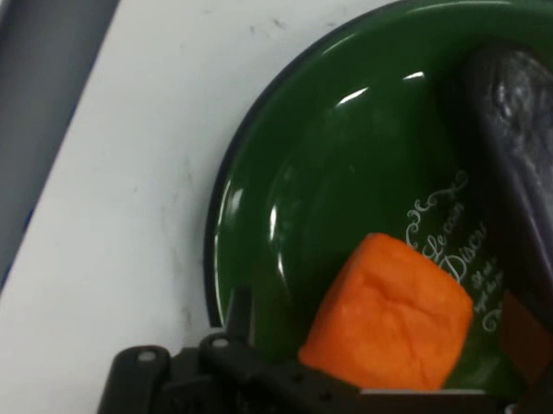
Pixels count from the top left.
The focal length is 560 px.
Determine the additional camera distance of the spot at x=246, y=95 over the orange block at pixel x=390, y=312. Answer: It's 0.053 metres deeper.
